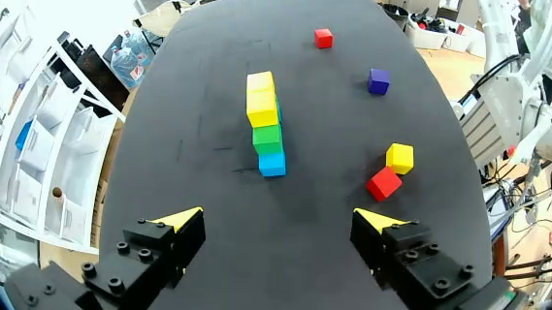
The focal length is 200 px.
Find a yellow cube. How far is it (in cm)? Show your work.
Location: (262, 113)
Edges: (259, 91), (263, 126)
Size in pixels = √((263 − 259)² + (126 − 91)²) = 35 px
Actual size ≈ 4.0 cm
Depth = focal length × actual size / size in pixels = 200 × 4.0 / 35 = 22.9 cm
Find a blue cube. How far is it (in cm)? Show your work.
Location: (273, 162)
Edges: (259, 166), (284, 163)
Size in pixels = √((284 − 259)² + (166 − 163)²) = 25 px
Actual size ≈ 3.1 cm
Depth = focal length × actual size / size in pixels = 200 × 3.1 / 25 = 24.8 cm
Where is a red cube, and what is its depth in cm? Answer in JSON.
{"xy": [385, 181], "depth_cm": 21.4}
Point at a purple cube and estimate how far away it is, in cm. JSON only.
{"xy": [378, 83], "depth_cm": 29.3}
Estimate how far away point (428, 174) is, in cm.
23.3
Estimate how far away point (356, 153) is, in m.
0.270
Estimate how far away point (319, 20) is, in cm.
45.0
